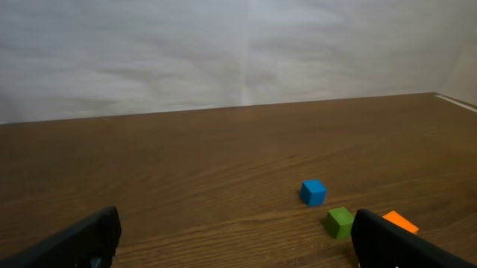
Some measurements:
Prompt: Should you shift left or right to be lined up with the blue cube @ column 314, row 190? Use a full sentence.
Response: Aligning the TCP with the blue cube @ column 314, row 190 requires a shift to the right.

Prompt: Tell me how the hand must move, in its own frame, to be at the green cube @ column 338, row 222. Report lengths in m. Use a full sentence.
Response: In the end effector's own frame, reaching the green cube @ column 338, row 222 takes a move of 0.124 m right, 0.162 m down and 0.160 m forward.

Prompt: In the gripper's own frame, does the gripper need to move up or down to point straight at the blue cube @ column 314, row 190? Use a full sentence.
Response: In gripper coordinates, pointing straight at the blue cube @ column 314, row 190 requires the gripper to move down.

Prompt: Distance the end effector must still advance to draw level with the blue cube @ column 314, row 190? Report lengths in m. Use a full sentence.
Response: To be level with the blue cube @ column 314, row 190, the gripper must still advance 0.218 m.

